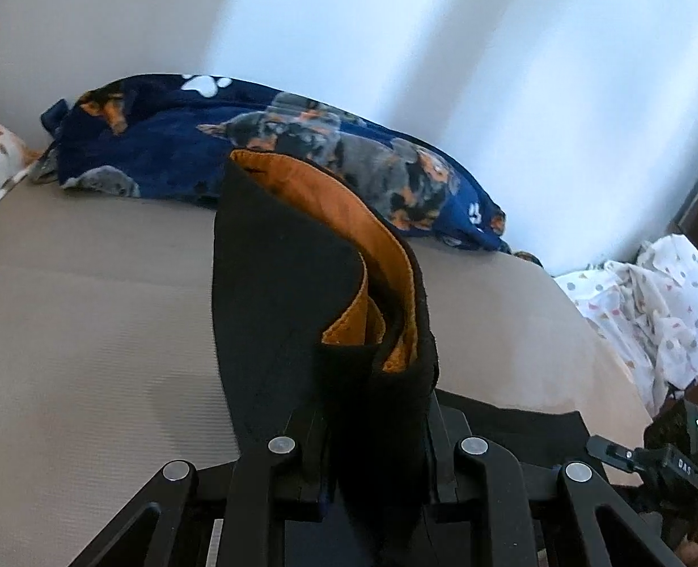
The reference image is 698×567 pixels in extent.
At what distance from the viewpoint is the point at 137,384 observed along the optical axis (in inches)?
10.17

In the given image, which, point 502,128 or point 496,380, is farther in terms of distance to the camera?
point 502,128

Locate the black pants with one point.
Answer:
(284, 301)

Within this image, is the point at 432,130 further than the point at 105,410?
Yes

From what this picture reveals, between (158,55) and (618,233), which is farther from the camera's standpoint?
(618,233)

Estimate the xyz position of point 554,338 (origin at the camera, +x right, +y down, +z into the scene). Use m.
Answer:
(0.393, 0.105, 0.584)

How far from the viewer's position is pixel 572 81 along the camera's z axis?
609 millimetres

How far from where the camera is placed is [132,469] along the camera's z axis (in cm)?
20.3

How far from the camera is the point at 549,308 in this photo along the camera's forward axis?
2.211 ft

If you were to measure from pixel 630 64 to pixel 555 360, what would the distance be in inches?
32.88

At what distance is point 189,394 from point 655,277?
1.30 m

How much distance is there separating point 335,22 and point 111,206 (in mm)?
474

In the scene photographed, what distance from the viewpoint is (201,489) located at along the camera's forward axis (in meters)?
0.07

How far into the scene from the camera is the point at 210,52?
48.2cm

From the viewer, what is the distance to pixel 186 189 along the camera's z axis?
454mm

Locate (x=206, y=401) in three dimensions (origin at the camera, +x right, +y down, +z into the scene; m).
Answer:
(-0.126, 0.102, 0.277)

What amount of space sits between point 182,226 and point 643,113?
1209 mm

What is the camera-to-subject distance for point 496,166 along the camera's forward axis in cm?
74.9
